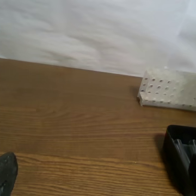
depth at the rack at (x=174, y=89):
46 centimeters
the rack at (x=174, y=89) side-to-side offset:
18 centimeters right
